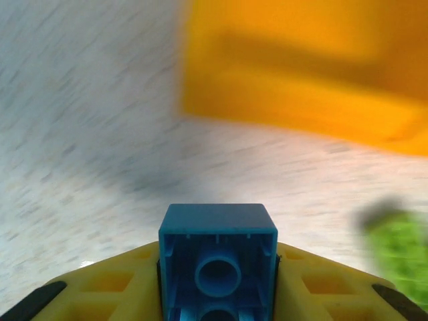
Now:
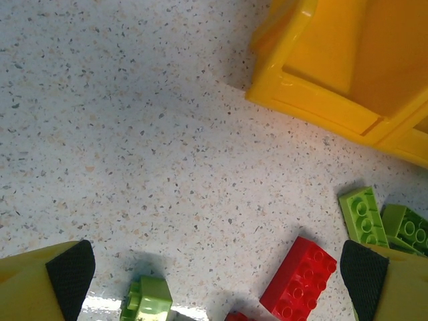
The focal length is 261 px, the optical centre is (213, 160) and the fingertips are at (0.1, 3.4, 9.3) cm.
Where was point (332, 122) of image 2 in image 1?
[336, 127]
